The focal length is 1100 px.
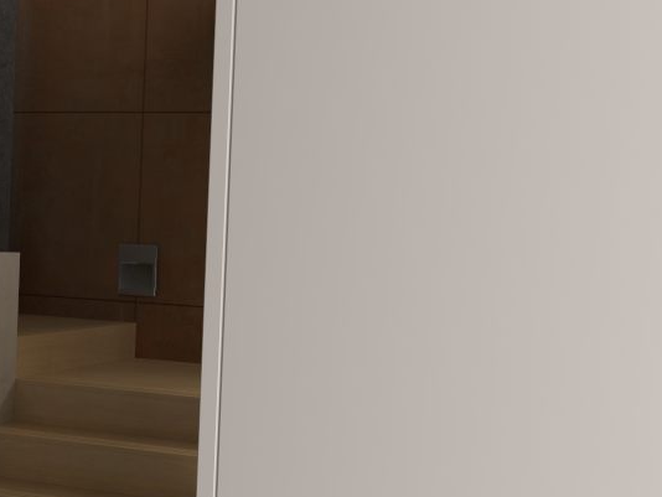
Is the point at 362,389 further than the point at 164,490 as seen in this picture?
No

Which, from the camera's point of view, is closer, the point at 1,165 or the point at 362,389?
the point at 362,389

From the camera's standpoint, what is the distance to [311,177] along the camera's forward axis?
100 centimetres

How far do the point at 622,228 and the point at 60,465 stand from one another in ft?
12.3

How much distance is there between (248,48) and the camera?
3.36 ft

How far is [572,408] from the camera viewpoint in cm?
92

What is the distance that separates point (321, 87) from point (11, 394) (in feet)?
13.1

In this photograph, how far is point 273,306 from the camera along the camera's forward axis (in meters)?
1.02

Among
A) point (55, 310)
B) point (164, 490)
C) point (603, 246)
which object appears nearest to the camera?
point (603, 246)

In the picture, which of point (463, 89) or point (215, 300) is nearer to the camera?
point (463, 89)

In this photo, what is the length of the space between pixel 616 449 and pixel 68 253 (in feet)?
16.8

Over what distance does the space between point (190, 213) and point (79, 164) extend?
0.70 m

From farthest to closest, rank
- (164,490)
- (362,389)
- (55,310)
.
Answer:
(55,310) > (164,490) > (362,389)

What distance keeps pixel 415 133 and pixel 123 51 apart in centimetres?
491

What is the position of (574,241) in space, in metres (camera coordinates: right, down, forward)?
(0.20, -0.01, 0.92)

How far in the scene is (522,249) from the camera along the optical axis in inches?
36.8

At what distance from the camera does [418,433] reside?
967mm

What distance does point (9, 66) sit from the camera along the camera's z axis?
583 centimetres

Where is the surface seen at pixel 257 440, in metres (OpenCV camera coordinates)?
(-0.07, 0.18, 1.02)

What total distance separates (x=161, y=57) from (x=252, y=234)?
15.5 feet

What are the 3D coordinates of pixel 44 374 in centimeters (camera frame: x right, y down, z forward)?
(-127, 56, 484)

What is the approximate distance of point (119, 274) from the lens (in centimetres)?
563

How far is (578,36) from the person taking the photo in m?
0.92
